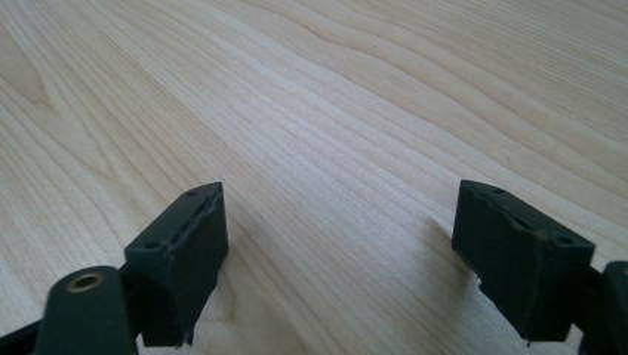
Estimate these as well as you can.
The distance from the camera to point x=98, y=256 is 10.2 cm.
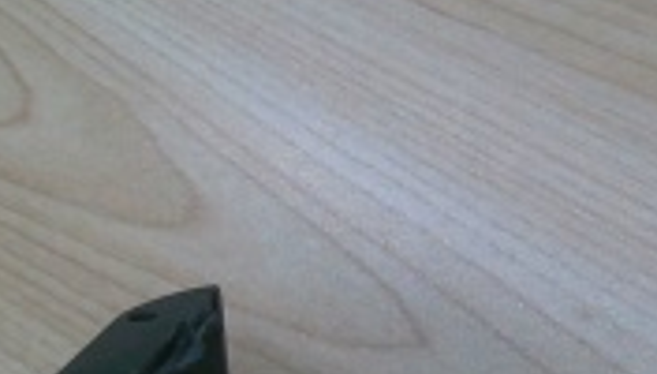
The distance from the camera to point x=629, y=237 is 11.6 cm.
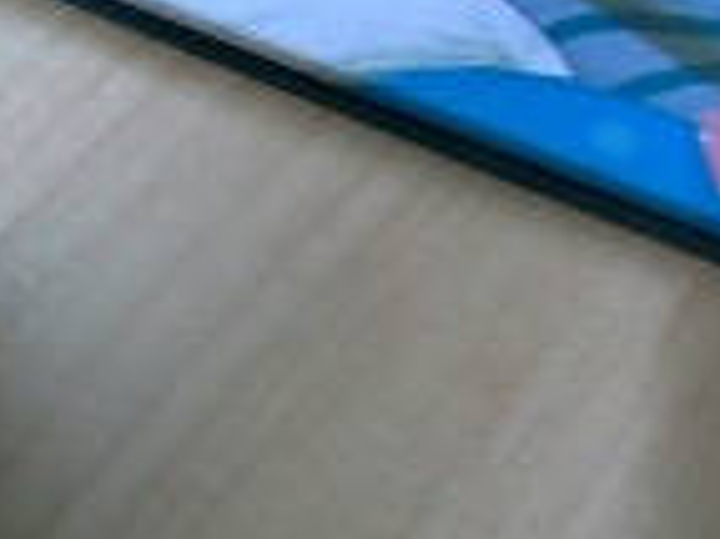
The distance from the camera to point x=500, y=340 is 10.4 cm.
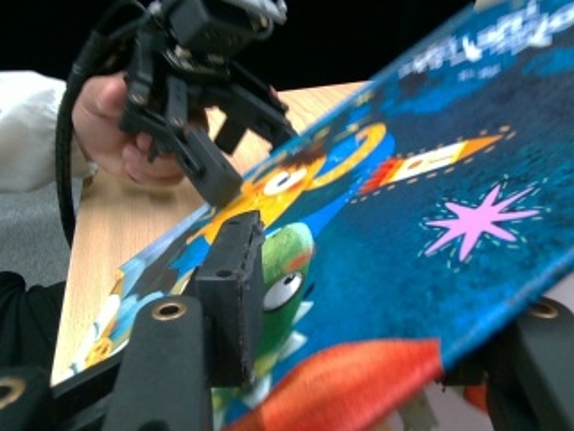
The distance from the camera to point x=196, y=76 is 24.3 cm.
